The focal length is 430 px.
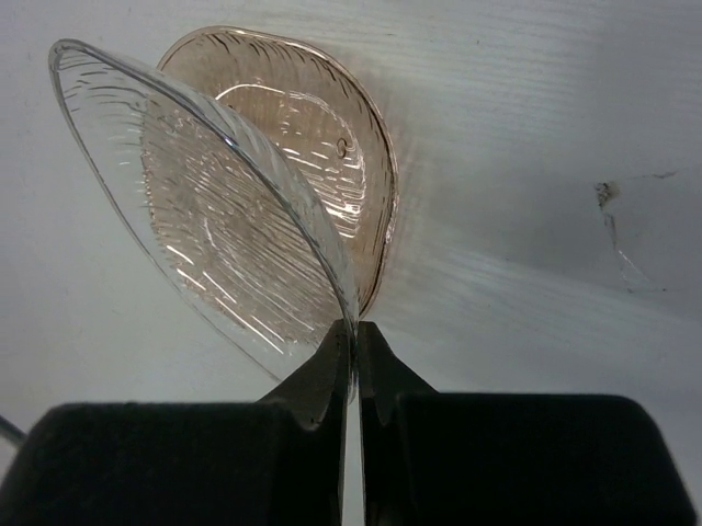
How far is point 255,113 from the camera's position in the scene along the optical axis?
7.65 inches

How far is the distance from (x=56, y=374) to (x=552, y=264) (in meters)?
0.466

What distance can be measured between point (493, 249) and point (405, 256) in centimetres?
3.9

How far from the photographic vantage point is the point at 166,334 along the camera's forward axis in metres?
0.308

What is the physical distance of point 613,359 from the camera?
171 millimetres

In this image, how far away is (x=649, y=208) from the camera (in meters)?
0.147

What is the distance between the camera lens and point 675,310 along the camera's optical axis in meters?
0.155

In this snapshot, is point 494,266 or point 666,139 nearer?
point 666,139

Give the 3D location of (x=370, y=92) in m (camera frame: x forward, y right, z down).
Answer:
(0.175, 0.006, -0.071)

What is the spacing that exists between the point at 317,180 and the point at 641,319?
142 millimetres

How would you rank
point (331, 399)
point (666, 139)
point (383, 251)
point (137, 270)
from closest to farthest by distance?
point (331, 399) → point (666, 139) → point (383, 251) → point (137, 270)

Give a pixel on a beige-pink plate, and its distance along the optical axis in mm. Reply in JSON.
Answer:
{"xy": [329, 110], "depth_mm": 180}

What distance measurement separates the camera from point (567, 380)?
18.3cm

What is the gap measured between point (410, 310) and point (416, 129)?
0.083 meters

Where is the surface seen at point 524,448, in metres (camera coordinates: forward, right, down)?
(0.031, 0.012, 0.013)

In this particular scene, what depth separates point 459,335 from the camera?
20.0 cm

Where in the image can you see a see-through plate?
(208,208)

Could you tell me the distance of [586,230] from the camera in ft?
0.520

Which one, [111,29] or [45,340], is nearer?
[111,29]
